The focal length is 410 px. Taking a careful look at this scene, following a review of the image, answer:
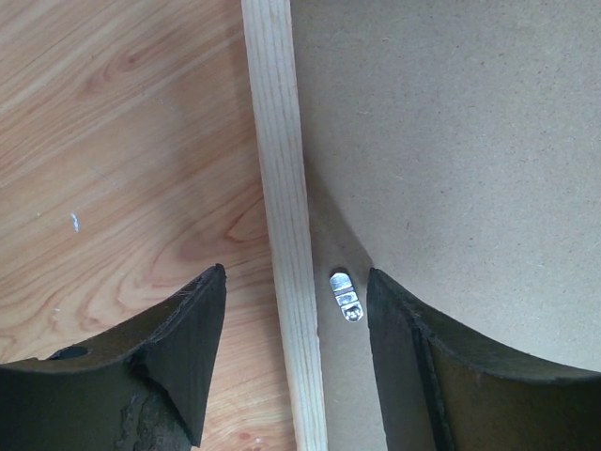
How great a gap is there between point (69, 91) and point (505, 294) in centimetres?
17.4

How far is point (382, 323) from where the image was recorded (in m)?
0.118

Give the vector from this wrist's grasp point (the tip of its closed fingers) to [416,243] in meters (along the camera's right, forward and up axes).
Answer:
(0.045, 0.002, 0.012)

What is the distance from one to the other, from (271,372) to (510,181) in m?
0.126

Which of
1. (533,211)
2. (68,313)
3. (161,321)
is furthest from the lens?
(68,313)

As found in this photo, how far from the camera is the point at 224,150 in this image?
0.141 metres

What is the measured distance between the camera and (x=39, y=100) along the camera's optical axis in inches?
5.22

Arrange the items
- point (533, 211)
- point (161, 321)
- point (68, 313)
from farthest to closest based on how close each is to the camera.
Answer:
point (68, 313) > point (533, 211) > point (161, 321)

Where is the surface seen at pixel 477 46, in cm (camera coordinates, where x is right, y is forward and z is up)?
(5.5, 12.6, 5.6)

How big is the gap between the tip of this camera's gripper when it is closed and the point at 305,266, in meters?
0.006

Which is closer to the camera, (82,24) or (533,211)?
(82,24)

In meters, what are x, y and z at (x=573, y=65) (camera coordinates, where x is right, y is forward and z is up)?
(0.087, 0.128, 0.051)

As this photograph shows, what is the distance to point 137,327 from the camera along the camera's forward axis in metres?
0.089

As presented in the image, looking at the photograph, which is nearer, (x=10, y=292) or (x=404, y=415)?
(x=404, y=415)

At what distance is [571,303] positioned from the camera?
0.161 meters

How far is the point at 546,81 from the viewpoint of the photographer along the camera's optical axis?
0.427ft

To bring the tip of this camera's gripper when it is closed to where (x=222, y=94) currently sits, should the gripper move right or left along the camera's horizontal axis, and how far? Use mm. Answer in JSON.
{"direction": "left", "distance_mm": 24}

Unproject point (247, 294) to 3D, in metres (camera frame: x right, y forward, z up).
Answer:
(-0.022, 0.166, -0.028)

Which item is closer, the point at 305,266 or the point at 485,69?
the point at 485,69

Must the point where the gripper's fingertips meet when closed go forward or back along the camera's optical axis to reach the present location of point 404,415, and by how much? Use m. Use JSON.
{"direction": "back", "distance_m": 0.054}

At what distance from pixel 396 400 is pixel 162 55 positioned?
0.401 ft

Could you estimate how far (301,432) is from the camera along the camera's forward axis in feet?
0.620

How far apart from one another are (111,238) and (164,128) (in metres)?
0.049

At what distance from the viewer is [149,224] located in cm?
15.2

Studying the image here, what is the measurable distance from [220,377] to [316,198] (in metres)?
0.097

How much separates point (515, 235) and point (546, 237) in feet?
0.038

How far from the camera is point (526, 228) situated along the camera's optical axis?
0.148 m
